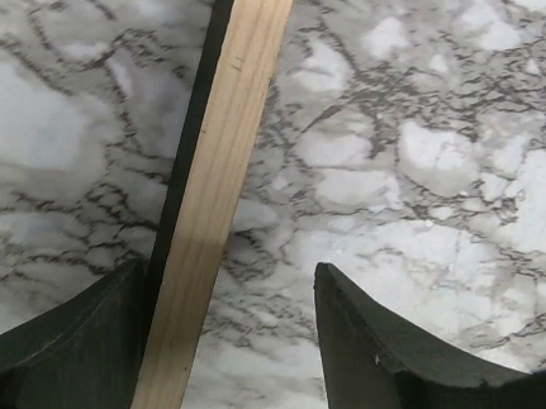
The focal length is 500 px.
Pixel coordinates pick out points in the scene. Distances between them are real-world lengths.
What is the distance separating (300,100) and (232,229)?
46mm

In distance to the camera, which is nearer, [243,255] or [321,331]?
[321,331]

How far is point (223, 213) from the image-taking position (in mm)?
134

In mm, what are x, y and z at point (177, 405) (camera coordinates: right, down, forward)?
(-28, 59, 143)

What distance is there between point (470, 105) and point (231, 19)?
0.100 meters

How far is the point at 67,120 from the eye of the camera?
133 mm

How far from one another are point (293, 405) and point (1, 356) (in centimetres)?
13.1

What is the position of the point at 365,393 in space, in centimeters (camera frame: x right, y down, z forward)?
(1.6, 3.2, 8.5)

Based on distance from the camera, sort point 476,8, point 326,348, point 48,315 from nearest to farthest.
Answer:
point 48,315
point 326,348
point 476,8

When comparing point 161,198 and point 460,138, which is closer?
point 161,198

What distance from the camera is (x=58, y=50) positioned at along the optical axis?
128mm

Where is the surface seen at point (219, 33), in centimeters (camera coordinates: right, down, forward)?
(-1.4, -4.4, 12.8)

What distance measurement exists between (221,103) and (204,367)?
0.304 feet

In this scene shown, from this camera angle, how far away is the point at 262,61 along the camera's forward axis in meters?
0.128

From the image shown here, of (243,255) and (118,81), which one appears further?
(243,255)

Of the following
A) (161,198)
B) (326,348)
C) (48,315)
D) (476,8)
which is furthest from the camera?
(476,8)

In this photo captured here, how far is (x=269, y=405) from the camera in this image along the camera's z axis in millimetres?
183

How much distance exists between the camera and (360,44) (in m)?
0.158

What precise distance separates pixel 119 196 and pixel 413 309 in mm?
121

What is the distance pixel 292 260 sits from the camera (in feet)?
0.558

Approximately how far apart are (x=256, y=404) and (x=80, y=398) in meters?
0.102

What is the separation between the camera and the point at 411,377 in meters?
0.065

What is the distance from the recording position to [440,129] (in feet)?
0.585
